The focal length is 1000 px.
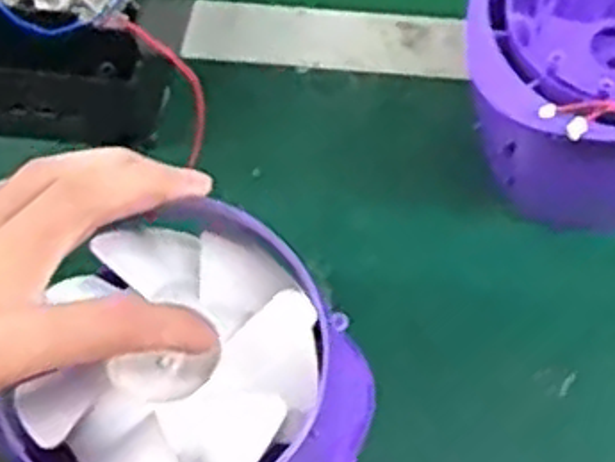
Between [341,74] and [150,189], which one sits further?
[341,74]

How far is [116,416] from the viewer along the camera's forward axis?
370mm

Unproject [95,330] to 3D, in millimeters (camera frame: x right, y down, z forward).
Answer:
(-66, 31, 316)

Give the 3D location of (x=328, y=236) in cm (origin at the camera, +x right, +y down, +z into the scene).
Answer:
(1.1, 0.3, 49.6)

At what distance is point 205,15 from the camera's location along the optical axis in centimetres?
55.8

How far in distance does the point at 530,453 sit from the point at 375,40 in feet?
0.771

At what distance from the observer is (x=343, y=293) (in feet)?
1.597

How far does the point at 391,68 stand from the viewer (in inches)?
20.96

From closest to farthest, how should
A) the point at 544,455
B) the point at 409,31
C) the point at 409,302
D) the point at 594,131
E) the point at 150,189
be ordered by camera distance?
the point at 150,189 → the point at 594,131 → the point at 544,455 → the point at 409,302 → the point at 409,31

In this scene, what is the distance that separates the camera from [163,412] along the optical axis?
364 mm

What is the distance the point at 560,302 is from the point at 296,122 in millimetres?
162

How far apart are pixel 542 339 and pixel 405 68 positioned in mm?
165

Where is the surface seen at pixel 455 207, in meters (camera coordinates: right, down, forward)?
(0.074, -0.012, 0.498)

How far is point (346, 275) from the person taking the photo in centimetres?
48.9

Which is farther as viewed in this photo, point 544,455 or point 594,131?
point 544,455

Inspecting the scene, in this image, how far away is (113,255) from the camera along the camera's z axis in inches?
15.49

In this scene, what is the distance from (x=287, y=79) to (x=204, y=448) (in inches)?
9.03

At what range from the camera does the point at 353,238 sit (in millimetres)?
496

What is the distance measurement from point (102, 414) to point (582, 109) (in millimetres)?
217

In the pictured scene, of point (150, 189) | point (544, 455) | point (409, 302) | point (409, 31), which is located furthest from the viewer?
point (409, 31)

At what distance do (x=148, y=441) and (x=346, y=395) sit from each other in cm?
10.3

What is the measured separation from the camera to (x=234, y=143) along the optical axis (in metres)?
0.509

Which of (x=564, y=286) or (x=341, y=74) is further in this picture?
(x=341, y=74)
